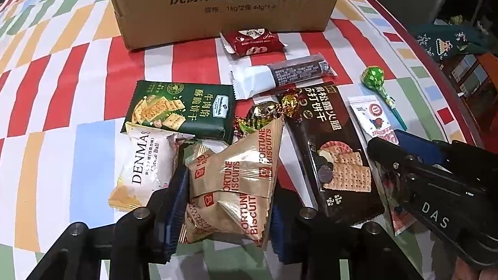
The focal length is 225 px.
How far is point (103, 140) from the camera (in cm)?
15.9
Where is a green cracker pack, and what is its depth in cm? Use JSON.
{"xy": [179, 111], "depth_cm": 16.1}
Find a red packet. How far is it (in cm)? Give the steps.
Position in the image: (252, 41)
Edge pixels: (251, 29), (254, 55)
Span in the image = √((254 - 251)² + (55 - 29)²) = 26 px
True span ≈ 2.5 cm
Depth = focal length × true span / span in the image = 225 × 2.5 / 26 = 21.6 cm
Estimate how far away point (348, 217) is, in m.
0.121
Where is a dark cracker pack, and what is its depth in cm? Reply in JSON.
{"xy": [332, 147], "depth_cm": 14.6}
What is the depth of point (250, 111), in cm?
16.0
